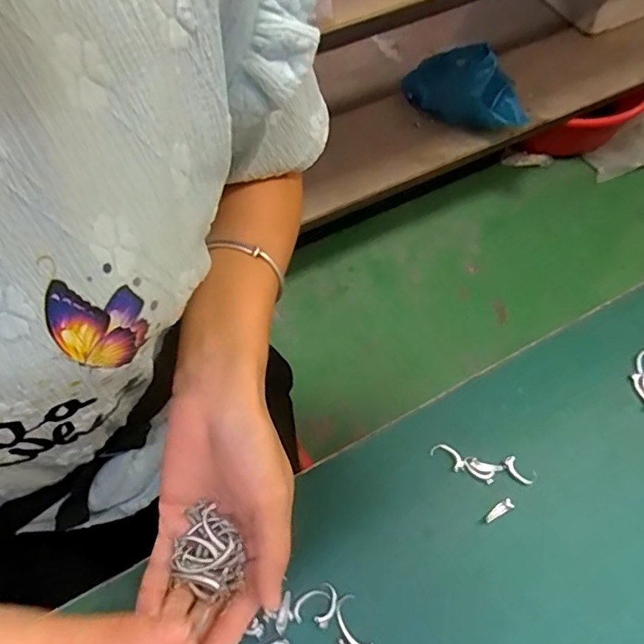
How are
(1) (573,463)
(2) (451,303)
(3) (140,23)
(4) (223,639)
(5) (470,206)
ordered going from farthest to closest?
1. (5) (470,206)
2. (2) (451,303)
3. (1) (573,463)
4. (4) (223,639)
5. (3) (140,23)

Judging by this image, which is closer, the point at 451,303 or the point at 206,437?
the point at 206,437

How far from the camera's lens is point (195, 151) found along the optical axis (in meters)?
0.237

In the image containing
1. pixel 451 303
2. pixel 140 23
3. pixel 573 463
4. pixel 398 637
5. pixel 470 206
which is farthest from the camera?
pixel 470 206

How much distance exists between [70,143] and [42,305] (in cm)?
6.0

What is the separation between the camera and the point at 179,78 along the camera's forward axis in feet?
0.706

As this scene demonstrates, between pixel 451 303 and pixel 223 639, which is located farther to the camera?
pixel 451 303

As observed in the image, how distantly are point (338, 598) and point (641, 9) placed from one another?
4.910ft

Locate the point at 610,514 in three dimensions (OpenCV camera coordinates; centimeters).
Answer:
(17.3, 11.5, 31.7)

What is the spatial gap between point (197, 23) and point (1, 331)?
141 millimetres

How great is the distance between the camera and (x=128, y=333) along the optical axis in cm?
22.5

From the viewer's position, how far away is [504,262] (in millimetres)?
1279

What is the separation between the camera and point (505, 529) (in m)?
0.316

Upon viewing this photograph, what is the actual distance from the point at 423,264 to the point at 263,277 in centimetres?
97.2

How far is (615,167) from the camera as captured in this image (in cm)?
131.8

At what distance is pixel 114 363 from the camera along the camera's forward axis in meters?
0.231

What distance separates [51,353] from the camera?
207 millimetres

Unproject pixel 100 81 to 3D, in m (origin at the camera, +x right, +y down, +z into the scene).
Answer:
(-0.080, -0.086, 0.190)

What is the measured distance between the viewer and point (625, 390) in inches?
13.99

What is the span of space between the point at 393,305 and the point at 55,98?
105.5cm

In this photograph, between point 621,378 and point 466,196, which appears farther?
point 466,196

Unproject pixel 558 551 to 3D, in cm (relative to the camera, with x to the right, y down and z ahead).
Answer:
(13.8, 13.4, 30.9)

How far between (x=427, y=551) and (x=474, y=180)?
3.989 ft
